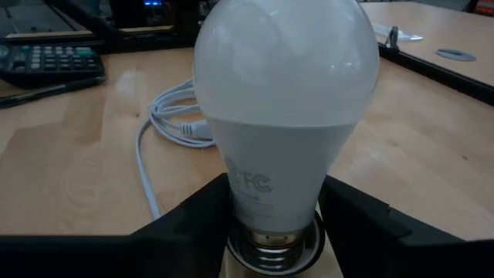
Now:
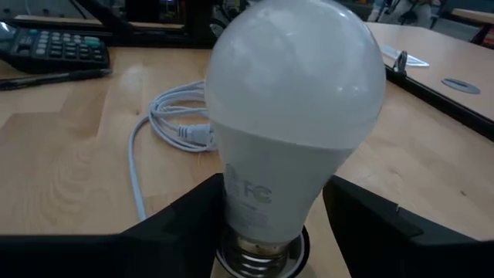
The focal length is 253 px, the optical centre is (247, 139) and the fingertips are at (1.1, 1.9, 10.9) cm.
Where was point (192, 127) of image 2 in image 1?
[196, 124]
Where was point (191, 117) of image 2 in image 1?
[192, 114]
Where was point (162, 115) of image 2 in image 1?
[163, 115]
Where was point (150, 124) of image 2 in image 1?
[153, 125]
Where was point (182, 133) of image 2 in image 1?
[187, 130]
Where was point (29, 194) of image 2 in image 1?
[43, 202]
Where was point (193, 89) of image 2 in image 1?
[189, 87]
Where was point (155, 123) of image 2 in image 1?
[157, 124]
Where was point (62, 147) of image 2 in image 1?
[69, 155]
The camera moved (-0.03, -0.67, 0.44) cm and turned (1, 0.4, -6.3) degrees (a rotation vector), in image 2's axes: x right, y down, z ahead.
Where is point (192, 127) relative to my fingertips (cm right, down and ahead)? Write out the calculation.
Same point in image 1: (196, 124)
Lens distortion: small
Without the rotation = (196, 124) rotated by (-1, -0.4, 6.3) degrees = (196, 123)
Shift in x = 196 - 192 = 4 px, too small to triangulate
Depth by eye ≈ 25.7 cm
Right of the camera = (x - centre x) * depth / focal length = (192 - 247) * 25.7 / 253 = -5.6 cm
Down from the camera = (y - centre y) * depth / focal length = (127 - 139) * 25.7 / 253 = -1.2 cm
From the fingertips = (right, down, depth) - fingertips = (-5.6, -1.2, 25.7) - (1.1, 1.9, 10.9) = (-6.7, -3.1, 14.8) cm
Between the fingers? no
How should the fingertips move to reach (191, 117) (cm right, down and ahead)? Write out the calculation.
Same point in image 1: (192, 114)
Lens distortion: small
Without the rotation = (192, 114) rotated by (-1, -0.4, 6.3) degrees = (193, 112)
Shift in y = 112 - 117 = -5 px, too small to triangulate
Depth by eye ≈ 30.3 cm
Right of the camera = (x - centre x) * depth / focal length = (191 - 247) * 30.3 / 253 = -6.7 cm
Down from the camera = (y - centre y) * depth / focal length = (117 - 139) * 30.3 / 253 = -2.6 cm
From the fingertips = (right, down, depth) - fingertips = (-6.7, -2.6, 30.3) - (1.1, 1.9, 10.9) = (-7.8, -4.5, 19.4) cm
Between the fingers? no
